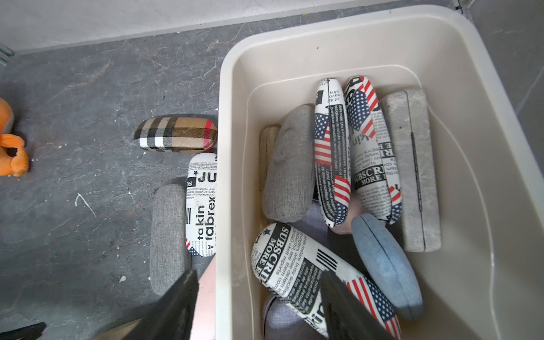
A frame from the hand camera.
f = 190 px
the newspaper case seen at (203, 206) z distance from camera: 30.5 centimetres
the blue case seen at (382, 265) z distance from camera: 15.8 centimetres
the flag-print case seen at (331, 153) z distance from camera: 20.4 centimetres
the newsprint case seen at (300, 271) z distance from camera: 17.3 centimetres
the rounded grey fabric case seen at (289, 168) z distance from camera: 21.3 centimetres
